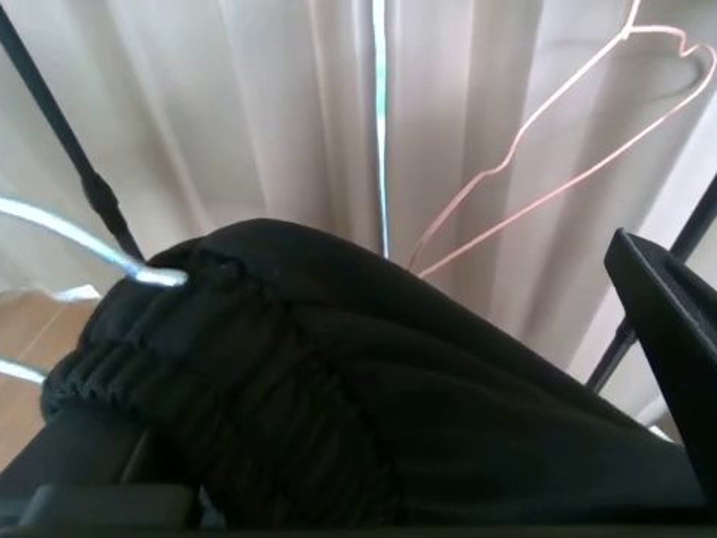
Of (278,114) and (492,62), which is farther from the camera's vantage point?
(278,114)

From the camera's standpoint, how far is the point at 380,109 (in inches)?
25.73

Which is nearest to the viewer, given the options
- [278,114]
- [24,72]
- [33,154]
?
[24,72]

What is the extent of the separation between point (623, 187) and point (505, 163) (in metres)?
0.161

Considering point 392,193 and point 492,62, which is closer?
point 492,62

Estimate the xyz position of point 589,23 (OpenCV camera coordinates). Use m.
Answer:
(0.239, -0.255, 0.476)

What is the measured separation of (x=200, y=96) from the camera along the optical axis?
2.528 feet

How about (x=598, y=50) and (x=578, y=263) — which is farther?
(x=578, y=263)

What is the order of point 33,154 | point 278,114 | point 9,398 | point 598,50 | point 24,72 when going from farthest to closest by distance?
point 9,398 > point 33,154 > point 278,114 > point 24,72 > point 598,50

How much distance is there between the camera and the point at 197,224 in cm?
104.6

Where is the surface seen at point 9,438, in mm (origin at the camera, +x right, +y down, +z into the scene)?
(-910, 445, 1323)

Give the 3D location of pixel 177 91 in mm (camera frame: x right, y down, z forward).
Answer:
(-284, -280, 780)

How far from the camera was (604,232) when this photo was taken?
0.684 m

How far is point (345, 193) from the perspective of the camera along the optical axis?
82.8cm

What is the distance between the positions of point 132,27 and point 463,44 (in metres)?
0.481

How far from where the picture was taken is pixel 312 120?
74.3 cm

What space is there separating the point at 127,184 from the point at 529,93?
819 millimetres

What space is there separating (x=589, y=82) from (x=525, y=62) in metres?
0.078

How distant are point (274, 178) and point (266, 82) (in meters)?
0.179

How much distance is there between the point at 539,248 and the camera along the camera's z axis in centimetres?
80.9

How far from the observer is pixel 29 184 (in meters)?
1.163

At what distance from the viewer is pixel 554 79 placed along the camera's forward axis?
533mm

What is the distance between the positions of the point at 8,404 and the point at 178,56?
1184mm
